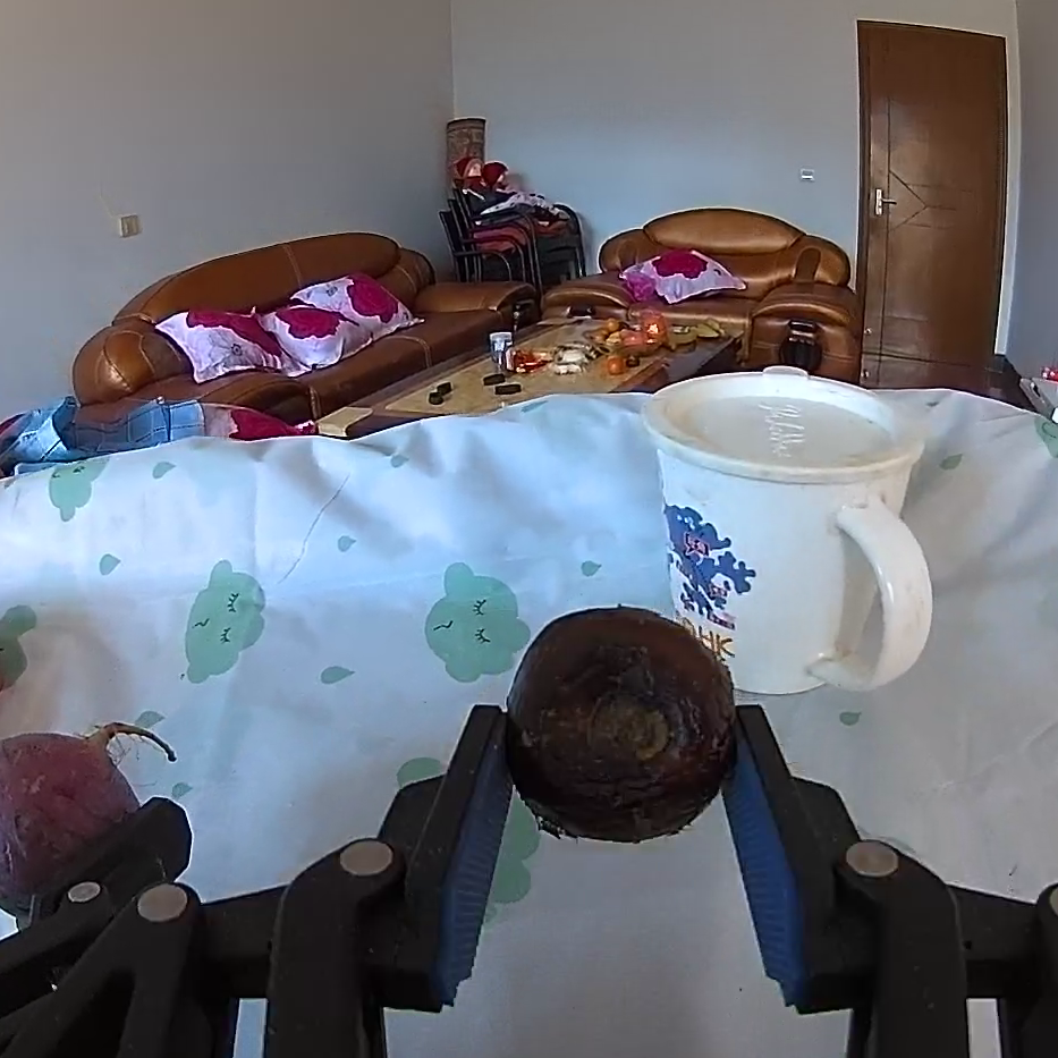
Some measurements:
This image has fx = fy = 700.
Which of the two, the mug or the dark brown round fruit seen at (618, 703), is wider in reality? the mug
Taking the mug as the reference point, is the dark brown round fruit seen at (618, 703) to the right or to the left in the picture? left
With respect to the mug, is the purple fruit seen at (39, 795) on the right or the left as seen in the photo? left
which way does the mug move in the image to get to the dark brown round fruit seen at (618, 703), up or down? down
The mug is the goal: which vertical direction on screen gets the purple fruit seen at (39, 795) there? up
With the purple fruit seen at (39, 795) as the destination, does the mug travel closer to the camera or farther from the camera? closer
